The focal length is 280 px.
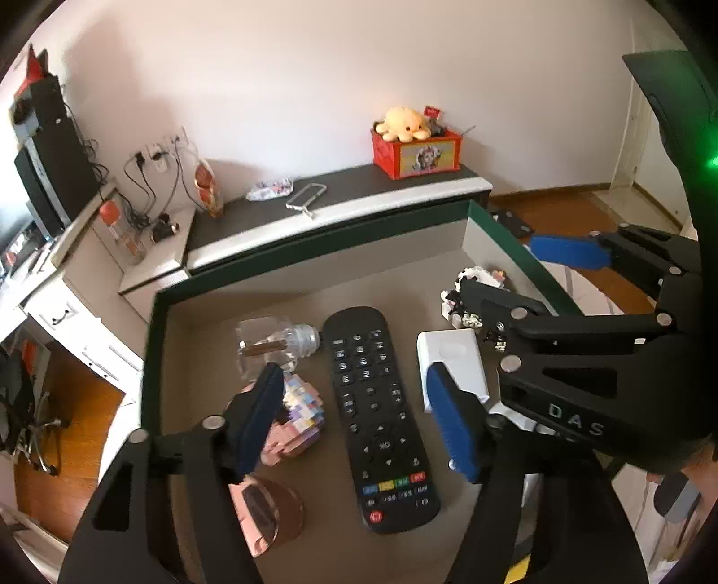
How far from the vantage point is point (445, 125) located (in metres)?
1.061

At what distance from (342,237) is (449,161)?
1015mm

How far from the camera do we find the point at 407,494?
4.64 inches

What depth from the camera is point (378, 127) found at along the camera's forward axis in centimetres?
89.9

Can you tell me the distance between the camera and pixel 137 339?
2.524ft

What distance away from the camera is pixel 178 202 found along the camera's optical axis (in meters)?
0.932

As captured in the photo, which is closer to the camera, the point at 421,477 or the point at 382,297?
the point at 421,477

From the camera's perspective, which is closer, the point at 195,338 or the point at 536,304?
the point at 536,304

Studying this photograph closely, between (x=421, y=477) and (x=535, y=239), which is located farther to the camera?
(x=535, y=239)

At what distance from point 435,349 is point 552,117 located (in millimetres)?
1916

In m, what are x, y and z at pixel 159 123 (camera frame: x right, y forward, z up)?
(-0.705, 0.680, 0.628)

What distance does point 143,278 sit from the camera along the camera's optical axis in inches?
28.59

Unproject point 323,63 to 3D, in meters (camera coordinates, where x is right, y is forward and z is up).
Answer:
(-0.105, 0.740, 0.845)

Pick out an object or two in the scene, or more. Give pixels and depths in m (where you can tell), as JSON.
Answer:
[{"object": "green-rimmed box", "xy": [155, 342], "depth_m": 0.157}, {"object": "white box", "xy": [453, 364]}, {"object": "black remote", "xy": [377, 418], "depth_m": 0.147}, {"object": "clear glass bottle", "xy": [274, 344]}]

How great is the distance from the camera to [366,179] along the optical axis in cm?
100.9

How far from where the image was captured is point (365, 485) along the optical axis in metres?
0.124

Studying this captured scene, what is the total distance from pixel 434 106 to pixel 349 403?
4.178ft

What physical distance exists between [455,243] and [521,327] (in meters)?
0.163
